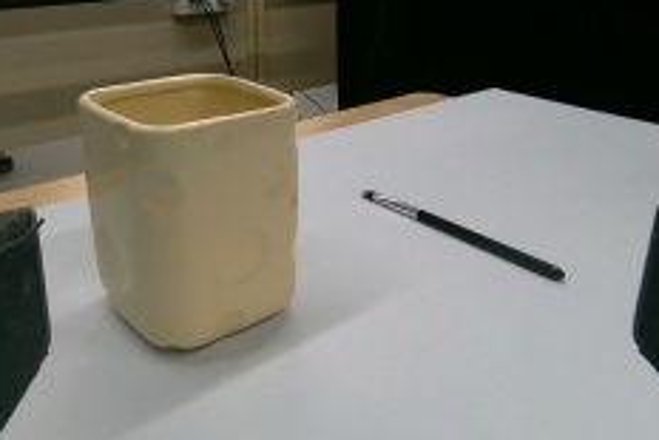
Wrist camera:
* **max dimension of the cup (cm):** 13.5
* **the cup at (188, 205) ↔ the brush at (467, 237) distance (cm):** 20.5
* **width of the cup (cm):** 9.5
